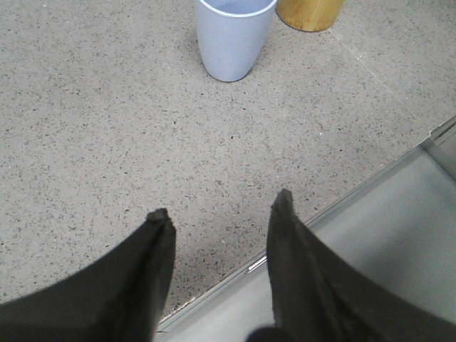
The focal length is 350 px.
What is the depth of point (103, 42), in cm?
41.0
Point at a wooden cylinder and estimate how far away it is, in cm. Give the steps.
Position in the image: (311, 16)
Endpoints: (278, 15), (336, 15)
Size in the image = 336 - 278 = 58 px
Actual size ~ 7.0 cm
Depth = focal length * actual size / size in the image = 350 * 7.0 / 58 = 42.2 cm
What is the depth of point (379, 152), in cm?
37.1
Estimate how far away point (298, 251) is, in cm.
9.6
